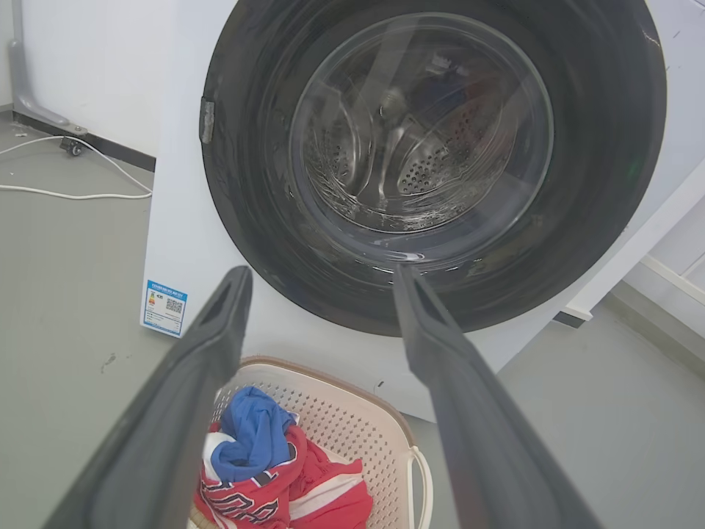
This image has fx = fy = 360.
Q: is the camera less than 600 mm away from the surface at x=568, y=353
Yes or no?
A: No
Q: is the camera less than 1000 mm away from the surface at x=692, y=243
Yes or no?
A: No
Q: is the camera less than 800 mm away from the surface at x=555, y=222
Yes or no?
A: Yes
